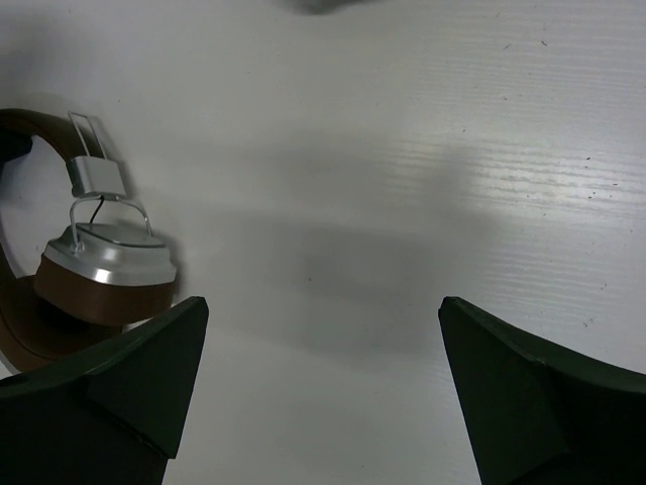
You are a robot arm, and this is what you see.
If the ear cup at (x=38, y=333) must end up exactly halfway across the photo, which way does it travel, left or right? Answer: right
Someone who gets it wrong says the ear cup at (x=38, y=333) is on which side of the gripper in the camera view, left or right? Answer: right
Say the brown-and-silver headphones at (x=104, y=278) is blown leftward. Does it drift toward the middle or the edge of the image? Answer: the edge
